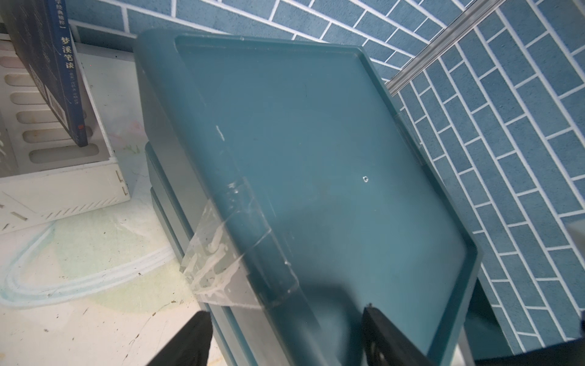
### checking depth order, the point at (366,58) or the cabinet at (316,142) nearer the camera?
the cabinet at (316,142)

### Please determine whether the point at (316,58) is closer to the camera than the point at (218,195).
no

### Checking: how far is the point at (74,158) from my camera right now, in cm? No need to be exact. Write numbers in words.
twenty-four centimetres

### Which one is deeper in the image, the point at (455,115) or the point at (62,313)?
the point at (455,115)

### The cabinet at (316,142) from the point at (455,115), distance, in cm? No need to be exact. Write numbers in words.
sixty-eight centimetres

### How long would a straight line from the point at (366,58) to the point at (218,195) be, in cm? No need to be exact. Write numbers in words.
nineteen centimetres

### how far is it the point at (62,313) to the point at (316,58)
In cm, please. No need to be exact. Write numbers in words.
thirty-two centimetres

